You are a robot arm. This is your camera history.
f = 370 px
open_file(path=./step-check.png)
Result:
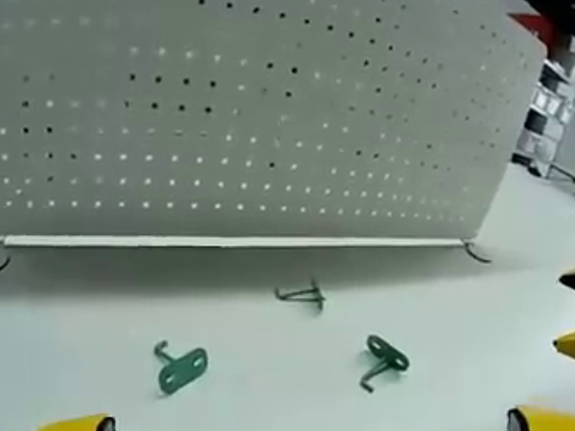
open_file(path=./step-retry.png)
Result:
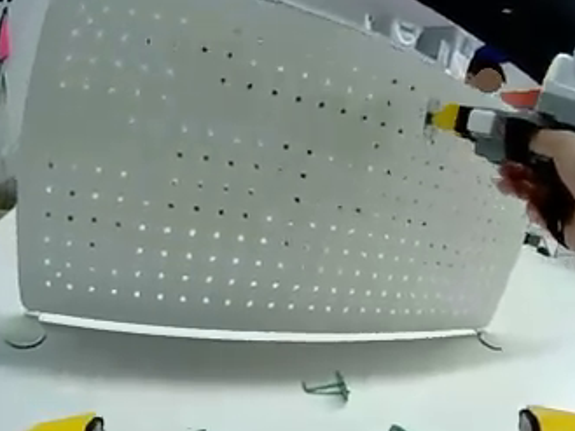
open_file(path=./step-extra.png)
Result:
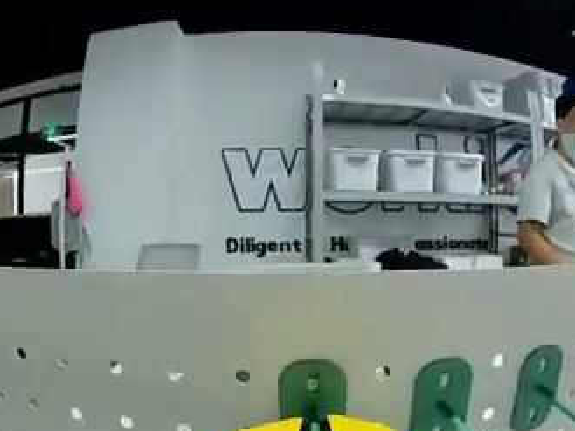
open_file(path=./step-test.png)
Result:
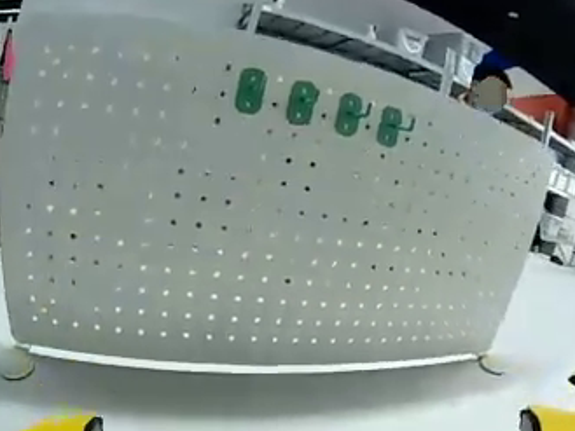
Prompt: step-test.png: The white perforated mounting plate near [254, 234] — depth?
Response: Looks like 14.9 in.

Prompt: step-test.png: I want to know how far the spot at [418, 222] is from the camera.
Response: About 16.8 in.

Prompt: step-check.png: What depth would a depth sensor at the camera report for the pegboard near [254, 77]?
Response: It's about 13.4 in away.

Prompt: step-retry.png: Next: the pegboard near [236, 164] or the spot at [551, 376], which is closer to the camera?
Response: The pegboard near [236, 164] is closer to the camera.

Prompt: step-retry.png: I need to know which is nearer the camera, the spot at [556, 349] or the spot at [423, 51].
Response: The spot at [556, 349].

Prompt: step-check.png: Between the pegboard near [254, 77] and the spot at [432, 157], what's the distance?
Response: Straight line: 10.4 in.

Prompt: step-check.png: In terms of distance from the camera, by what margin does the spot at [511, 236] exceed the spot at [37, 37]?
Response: by 17.4 in

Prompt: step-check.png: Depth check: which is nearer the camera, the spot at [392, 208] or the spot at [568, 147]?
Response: The spot at [392, 208] is closer.

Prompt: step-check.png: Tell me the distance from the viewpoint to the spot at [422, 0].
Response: It's 13.7 in away.

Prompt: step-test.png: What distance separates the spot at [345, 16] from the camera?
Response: It's roughly 108.5 in from the lens.

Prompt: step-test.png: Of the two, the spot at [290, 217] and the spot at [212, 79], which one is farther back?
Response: The spot at [290, 217] is the farther one.

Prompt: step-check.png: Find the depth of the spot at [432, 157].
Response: Depth: 18.3 in.

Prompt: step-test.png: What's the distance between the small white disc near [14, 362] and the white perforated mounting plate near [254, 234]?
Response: Just about 12.6 in.

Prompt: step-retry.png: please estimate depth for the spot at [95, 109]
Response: Roughly 12.0 in from the viewpoint.

